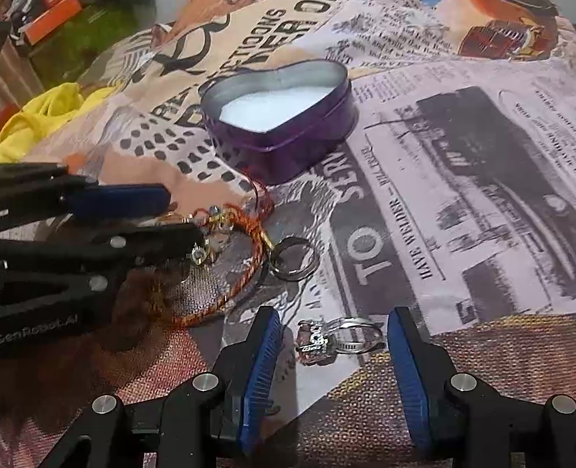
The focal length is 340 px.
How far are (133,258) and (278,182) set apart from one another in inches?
3.60

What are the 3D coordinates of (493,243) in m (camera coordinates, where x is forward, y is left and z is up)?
(0.128, -0.087, -0.004)

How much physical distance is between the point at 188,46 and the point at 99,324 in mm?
316

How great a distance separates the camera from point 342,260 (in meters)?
0.146

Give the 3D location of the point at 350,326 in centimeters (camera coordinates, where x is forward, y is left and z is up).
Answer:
(12.6, -2.3, -3.5)

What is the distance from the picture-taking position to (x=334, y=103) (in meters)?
0.187

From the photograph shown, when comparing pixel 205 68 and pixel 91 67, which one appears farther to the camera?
pixel 91 67

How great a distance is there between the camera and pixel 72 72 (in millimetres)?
1269

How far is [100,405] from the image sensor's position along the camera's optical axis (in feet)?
0.224

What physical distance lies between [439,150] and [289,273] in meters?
0.110

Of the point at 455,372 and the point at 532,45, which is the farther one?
the point at 532,45

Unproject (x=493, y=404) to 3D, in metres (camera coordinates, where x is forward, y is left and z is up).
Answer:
(0.062, -0.046, -0.040)

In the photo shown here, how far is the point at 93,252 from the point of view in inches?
4.71

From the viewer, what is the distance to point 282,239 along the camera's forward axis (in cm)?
16.2

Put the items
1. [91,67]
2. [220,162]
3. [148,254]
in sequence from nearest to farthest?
1. [148,254]
2. [220,162]
3. [91,67]

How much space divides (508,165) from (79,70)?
1.719 m

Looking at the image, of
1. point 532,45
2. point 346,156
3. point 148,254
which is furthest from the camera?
point 532,45

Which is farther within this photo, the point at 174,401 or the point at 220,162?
the point at 220,162

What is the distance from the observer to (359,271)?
141 millimetres

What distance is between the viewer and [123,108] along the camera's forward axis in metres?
0.240

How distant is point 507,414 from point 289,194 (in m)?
0.145

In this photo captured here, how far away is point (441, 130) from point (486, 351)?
139 millimetres

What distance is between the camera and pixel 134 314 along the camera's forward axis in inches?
5.65
